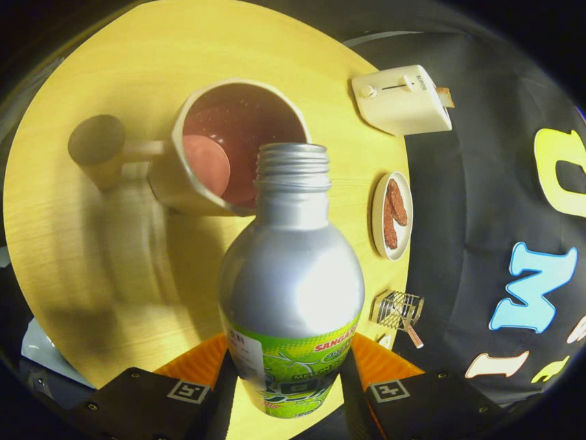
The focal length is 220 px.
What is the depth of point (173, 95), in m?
0.159
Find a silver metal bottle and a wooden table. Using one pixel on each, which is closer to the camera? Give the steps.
Silver metal bottle: at (291, 275), depth ~ 7.4 cm
Wooden table: at (105, 275), depth ~ 14.6 cm
Comparison: 7.4 < 14.6
Answer: silver metal bottle
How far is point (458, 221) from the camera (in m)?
0.512
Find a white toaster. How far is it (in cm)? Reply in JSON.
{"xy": [403, 99], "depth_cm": 26.8}
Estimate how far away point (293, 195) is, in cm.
7.7
